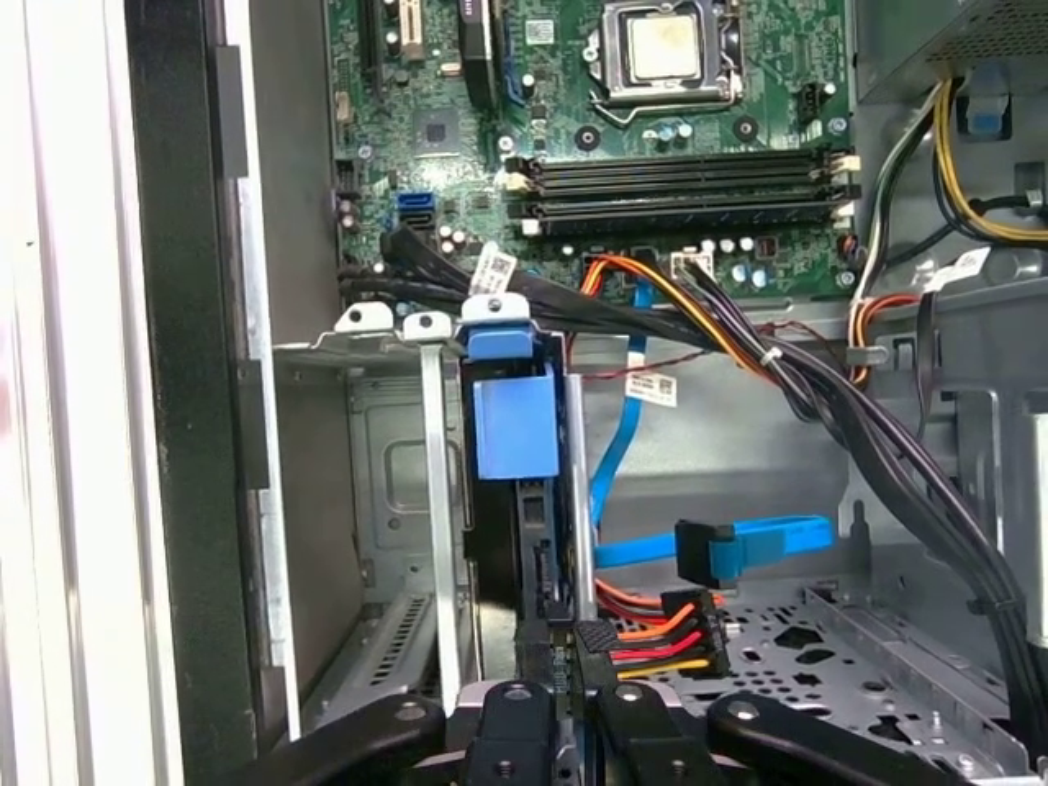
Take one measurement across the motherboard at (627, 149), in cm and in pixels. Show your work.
True span ≈ 24.4 cm
Endpoints: (334, 149), (850, 149)
Span in the image = 850 − 334 = 516 px
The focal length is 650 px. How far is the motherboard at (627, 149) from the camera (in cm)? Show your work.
Depth = focal length × true span / span in the image = 650 × 24.4 / 516 = 30.7 cm
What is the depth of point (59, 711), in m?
0.337
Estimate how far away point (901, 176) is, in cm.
31.5
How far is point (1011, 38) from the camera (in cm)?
26.3
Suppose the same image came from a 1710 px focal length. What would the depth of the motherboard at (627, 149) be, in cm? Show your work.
Depth = focal length × true span / span in the image = 1710 × 24.4 / 516 = 80.9 cm
